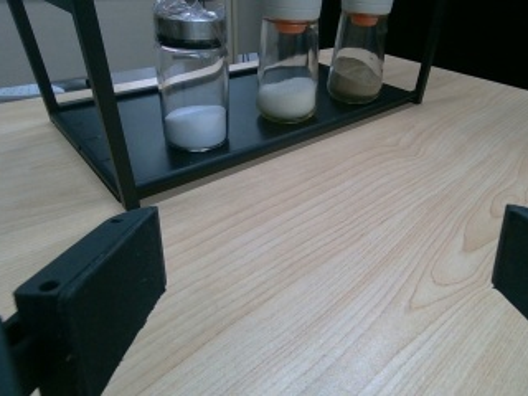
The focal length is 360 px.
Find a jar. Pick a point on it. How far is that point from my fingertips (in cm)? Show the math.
Where the fingertips would meet: pixel (319, 222), depth ≈ 11.4 cm
Jar: pixel (355, 78), depth ≈ 43.3 cm
Ahead = object depth - fingertip depth = 43.3 - 11.4 = 31.9 cm
Right of the fingertips ≈ 7.1 cm
Down from the fingertips ≈ -15.3 cm
Straight-line distance = √(ahead² + right² + down²) = √(31.9² + 7.1² + (-15.3)²) = 36.1 cm
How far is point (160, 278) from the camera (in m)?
0.095
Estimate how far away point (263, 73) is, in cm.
37.4
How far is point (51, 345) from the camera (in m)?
0.061
